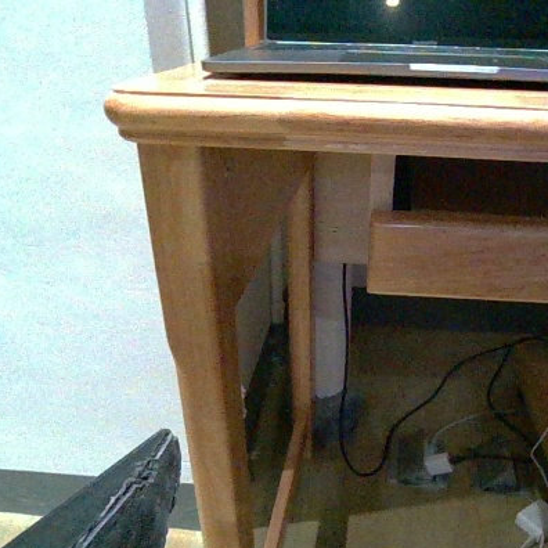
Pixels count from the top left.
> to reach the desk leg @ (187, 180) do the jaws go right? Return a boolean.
false
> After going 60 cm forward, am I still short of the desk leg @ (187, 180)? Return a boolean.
false
